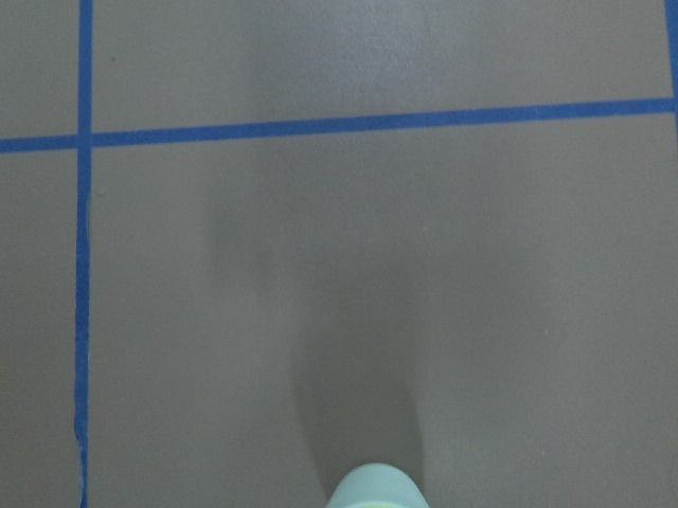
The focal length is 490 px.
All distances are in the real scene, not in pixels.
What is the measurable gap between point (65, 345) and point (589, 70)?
1.312 feet

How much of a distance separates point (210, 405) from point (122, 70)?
0.794 feet

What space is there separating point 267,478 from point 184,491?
5.6cm

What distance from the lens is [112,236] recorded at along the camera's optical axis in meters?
0.338

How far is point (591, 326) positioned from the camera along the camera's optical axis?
0.313m

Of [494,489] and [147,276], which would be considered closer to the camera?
[494,489]

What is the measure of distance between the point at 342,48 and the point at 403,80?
4.8 centimetres

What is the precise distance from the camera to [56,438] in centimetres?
33.0

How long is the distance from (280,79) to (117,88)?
0.117 metres

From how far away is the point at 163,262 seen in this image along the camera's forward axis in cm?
33.4

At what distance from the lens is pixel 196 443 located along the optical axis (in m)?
0.323

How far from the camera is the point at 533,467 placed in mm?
309

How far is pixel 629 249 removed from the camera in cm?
31.5

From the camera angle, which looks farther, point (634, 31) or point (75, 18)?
point (75, 18)

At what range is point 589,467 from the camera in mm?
307

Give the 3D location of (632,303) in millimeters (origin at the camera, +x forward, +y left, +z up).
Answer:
(312, -188, -33)

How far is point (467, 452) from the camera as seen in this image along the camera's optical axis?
0.312 meters

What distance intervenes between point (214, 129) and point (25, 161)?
5.43 inches

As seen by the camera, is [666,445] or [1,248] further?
[1,248]

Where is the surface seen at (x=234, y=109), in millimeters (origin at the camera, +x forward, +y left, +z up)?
(338, 72, 99)

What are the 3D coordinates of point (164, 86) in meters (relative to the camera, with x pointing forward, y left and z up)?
(0.343, 0.122, 0.117)
